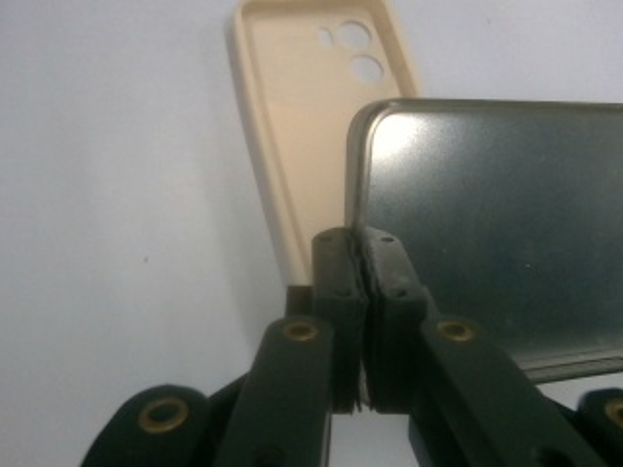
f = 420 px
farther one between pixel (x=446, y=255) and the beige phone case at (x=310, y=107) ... The beige phone case at (x=310, y=107).
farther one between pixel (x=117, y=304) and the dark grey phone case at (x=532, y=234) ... Pixel (x=117, y=304).
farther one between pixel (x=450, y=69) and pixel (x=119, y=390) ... Pixel (x=450, y=69).
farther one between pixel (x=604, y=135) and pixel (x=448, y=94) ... Pixel (x=448, y=94).
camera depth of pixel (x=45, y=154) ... 17 cm.
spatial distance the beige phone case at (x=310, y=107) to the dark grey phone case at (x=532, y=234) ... 13 cm.
